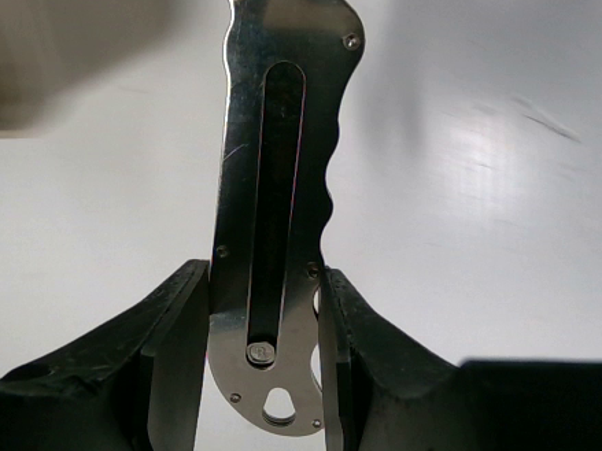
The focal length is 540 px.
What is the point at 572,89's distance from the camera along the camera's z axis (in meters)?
0.23

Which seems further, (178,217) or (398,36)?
(178,217)

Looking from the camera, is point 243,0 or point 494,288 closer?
point 243,0

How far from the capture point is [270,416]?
6.47 inches

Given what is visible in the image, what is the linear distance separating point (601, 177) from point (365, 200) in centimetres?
10.9

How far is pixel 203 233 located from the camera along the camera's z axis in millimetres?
339

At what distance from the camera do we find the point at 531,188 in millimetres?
249

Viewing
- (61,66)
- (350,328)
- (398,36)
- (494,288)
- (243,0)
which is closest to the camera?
(350,328)

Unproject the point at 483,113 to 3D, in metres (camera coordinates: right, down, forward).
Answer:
(0.082, -0.051, 0.243)

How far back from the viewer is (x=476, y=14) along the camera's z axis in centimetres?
22.7

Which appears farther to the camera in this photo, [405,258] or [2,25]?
[2,25]

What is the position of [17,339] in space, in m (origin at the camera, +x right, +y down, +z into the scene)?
(-0.259, 0.104, 0.481)

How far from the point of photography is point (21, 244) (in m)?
0.42

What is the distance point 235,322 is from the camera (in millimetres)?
148

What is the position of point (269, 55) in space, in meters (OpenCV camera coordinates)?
(-0.007, -0.040, 0.126)

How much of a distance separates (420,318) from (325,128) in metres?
0.20

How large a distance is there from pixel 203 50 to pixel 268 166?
0.17m

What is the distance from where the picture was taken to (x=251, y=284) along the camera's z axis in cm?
14.4

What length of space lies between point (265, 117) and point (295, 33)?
2.1 cm

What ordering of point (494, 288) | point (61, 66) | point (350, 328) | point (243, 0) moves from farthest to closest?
point (61, 66)
point (494, 288)
point (243, 0)
point (350, 328)

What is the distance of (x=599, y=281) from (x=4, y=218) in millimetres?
405

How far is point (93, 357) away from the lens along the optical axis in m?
0.08

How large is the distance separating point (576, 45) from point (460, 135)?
5.9cm
